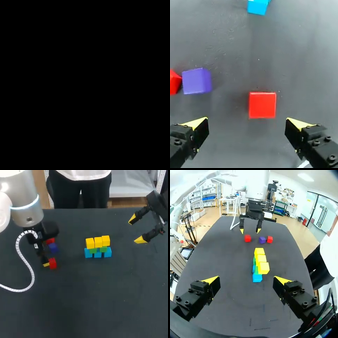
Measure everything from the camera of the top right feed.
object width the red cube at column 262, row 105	3.2 centimetres
